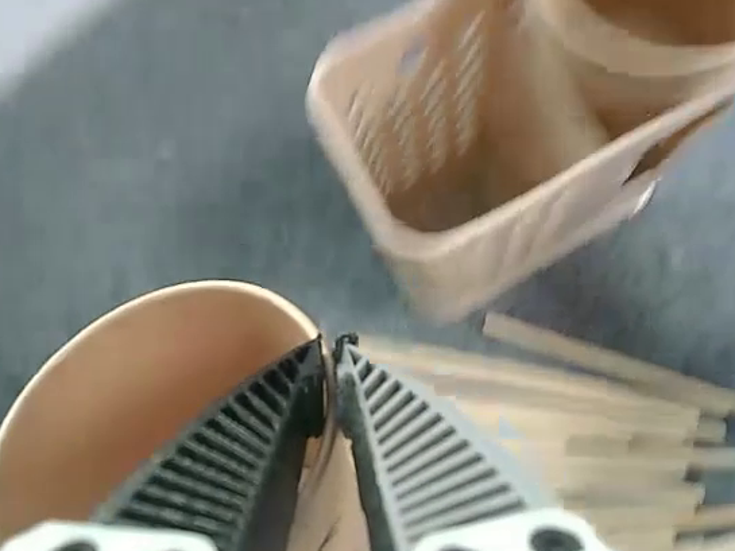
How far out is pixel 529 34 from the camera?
207 mm

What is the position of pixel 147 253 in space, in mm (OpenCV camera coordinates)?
(-136, -13, 374)

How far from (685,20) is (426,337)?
0.621 ft

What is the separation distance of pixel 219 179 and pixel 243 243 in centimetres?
4.5

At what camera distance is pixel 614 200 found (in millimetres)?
255

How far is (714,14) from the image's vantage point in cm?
19.9

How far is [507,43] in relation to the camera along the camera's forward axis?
22.7 cm

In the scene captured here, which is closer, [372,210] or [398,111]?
[372,210]

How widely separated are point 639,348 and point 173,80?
324 millimetres

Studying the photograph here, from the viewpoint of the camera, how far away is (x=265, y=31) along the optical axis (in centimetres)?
39.2

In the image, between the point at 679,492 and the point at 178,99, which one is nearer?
the point at 679,492

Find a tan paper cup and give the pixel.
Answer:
(144, 387)

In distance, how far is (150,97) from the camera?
39.7cm

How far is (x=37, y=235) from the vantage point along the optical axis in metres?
0.391

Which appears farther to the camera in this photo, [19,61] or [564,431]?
[19,61]

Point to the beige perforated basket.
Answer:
[456,171]

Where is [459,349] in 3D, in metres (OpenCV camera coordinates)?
(0.049, 0.040, 0.330)

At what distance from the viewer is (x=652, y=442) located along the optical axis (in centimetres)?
30.2

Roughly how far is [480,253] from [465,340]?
0.406 ft
